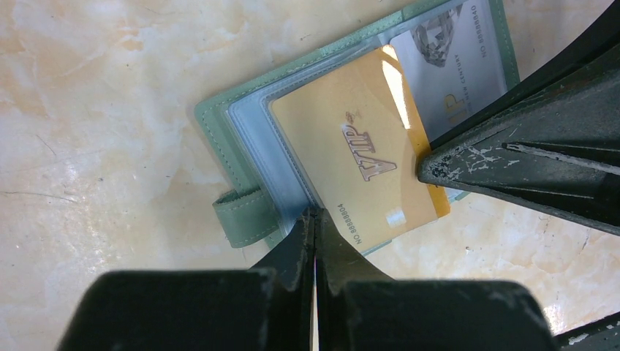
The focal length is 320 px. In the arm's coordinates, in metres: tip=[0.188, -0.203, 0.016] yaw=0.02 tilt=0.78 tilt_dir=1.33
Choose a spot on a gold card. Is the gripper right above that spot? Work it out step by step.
Gold card: at (347, 117)
Where the gripper would land: (311, 212)
Error right in the image ≈ 0.011 m
Error up in the image ≈ 0.046 m
Image right, in the arm's axes = (cos(yaw), sin(yaw)) = (cos(0.02), sin(0.02)) = (1.000, 0.020)
Image up, in the arm's axes = (-sin(yaw), cos(yaw)) = (-0.020, 1.000)
Move = error right × image right + error up × image up = 0.011 × (1.000, 0.020) + 0.046 × (-0.020, 1.000) = (0.010, 0.046) m
Target = tip + move = (0.188, -0.203) + (0.010, 0.046) = (0.198, -0.157) m
Distance to move = √(0.010² + 0.046²) = 0.047 m
Lined up (within 0.02 m)? 0.047 ≥ 0.02, so no
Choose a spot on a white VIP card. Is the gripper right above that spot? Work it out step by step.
White VIP card: at (448, 49)
Where the gripper would land: (311, 212)
Error right in the image ≈ 0.066 m
Error up in the image ≈ 0.080 m
Image right, in the arm's axes = (cos(yaw), sin(yaw)) = (cos(0.02), sin(0.02)) = (1.000, 0.020)
Image up, in the arm's axes = (-sin(yaw), cos(yaw)) = (-0.020, 1.000)
Move = error right × image right + error up × image up = 0.066 × (1.000, 0.020) + 0.080 × (-0.020, 1.000) = (0.064, 0.081) m
Target = tip + move = (0.188, -0.203) + (0.064, 0.081) = (0.252, -0.122) m
Distance to move = √(0.064² + 0.081²) = 0.103 m
Lined up (within 0.02 m)? 0.103 ≥ 0.02, so no
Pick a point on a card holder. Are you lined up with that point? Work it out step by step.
Card holder: at (254, 219)
Where the gripper would land: (311, 212)
Error right in the image ≈ -0.028 m
Error up in the image ≈ 0.001 m
Image right, in the arm's axes = (cos(yaw), sin(yaw)) = (cos(0.02), sin(0.02)) = (1.000, 0.020)
Image up, in the arm's axes = (-sin(yaw), cos(yaw)) = (-0.020, 1.000)
Move = error right × image right + error up × image up = -0.028 × (1.000, 0.020) + 0.001 × (-0.020, 1.000) = (-0.028, 0.000) m
Target = tip + move = (0.188, -0.203) + (-0.028, 0.000) = (0.160, -0.203) m
Distance to move = √((-0.028)² + 0.000²) = 0.028 m
Lined up (within 0.02 m)? 0.028 ≥ 0.02, so no
